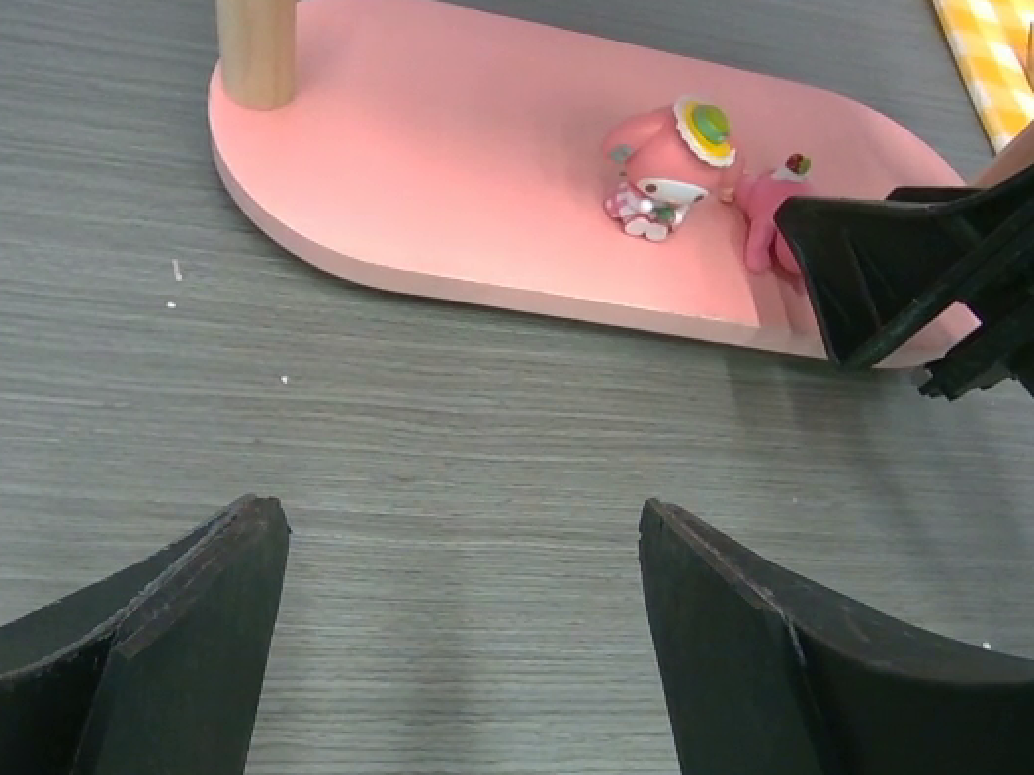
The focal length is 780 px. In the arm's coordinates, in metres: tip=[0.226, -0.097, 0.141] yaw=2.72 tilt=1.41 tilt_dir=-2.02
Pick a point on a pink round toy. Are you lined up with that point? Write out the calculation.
Pink round toy: at (677, 153)
Going straight down, the gripper lands at: (381, 674)
Error right in the image ≈ 0.092 m
Error up in the image ≈ 0.179 m
Image right, in the arm's axes = (cos(yaw), sin(yaw)) = (cos(2.72), sin(2.72)) = (-0.912, 0.409)
Image up, in the arm's axes = (-sin(yaw), cos(yaw)) = (-0.409, -0.912)
Move = error right · image right + error up · image up = 0.092 · (-0.912, 0.409) + 0.179 · (-0.409, -0.912) = (-0.157, -0.126) m
Target = tip + move = (0.226, -0.097) + (-0.157, -0.126) = (0.069, -0.223) m
Length of the move = √((-0.157)² + (-0.126)²) = 0.201 m
Lined up (within 0.02 m)? 0.201 ≥ 0.02, so no
